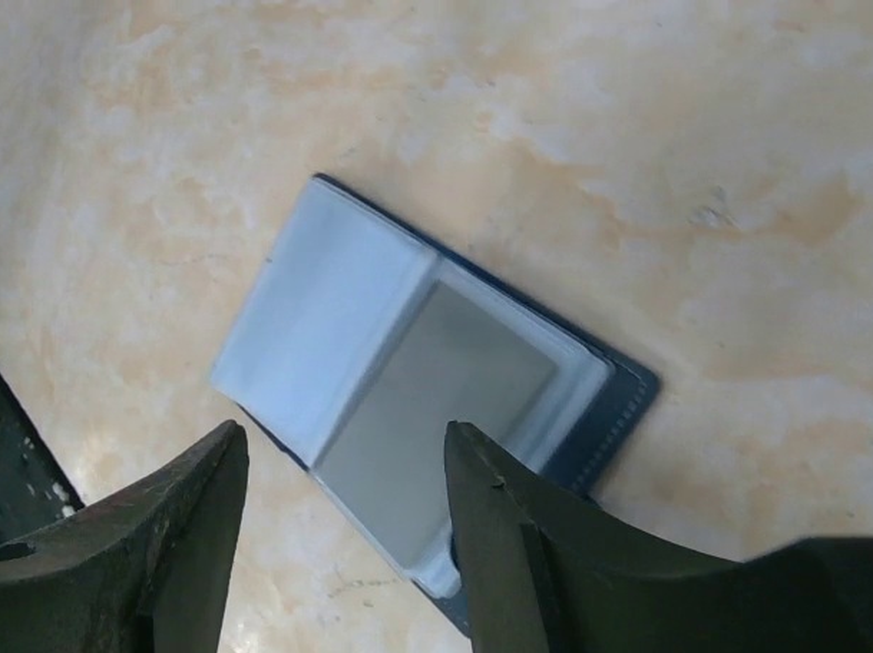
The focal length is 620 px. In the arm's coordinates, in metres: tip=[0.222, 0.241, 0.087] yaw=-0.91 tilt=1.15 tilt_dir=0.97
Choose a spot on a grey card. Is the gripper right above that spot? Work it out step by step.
Grey card: pixel (442, 401)
Where the gripper would land: (476, 443)
Error right in the picture ≈ -0.007 m
Error up in the picture ≈ 0.013 m
Picture right, in the arm's axes = (cos(yaw), sin(yaw)) = (cos(-0.91), sin(-0.91)) = (0.614, -0.790)
Picture up, in the arm's axes = (-sin(yaw), cos(yaw)) = (0.790, 0.614)
Move = error right · picture right + error up · picture up = -0.007 · (0.614, -0.790) + 0.013 · (0.790, 0.614) = (0.006, 0.014) m
Target = tip + move = (0.222, 0.241) + (0.006, 0.014) = (0.228, 0.255) m
Distance to move = √(0.006² + 0.014²) = 0.015 m
Lined up (within 0.02 m)? 0.015 < 0.02, so yes
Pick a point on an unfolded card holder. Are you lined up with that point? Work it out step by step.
Unfolded card holder: pixel (330, 308)
Where the gripper would land: (476, 443)
Error right in the picture ≈ -0.051 m
Error up in the picture ≈ 0.051 m
Picture right, in the arm's axes = (cos(yaw), sin(yaw)) = (cos(-0.91), sin(-0.91)) = (0.614, -0.790)
Picture up, in the arm's axes = (-sin(yaw), cos(yaw)) = (0.790, 0.614)
Move = error right · picture right + error up · picture up = -0.051 · (0.614, -0.790) + 0.051 · (0.790, 0.614) = (0.009, 0.072) m
Target = tip + move = (0.222, 0.241) + (0.009, 0.072) = (0.231, 0.313) m
Distance to move = √(0.009² + 0.072²) = 0.073 m
Lined up (within 0.02 m)? 0.073 ≥ 0.02, so no
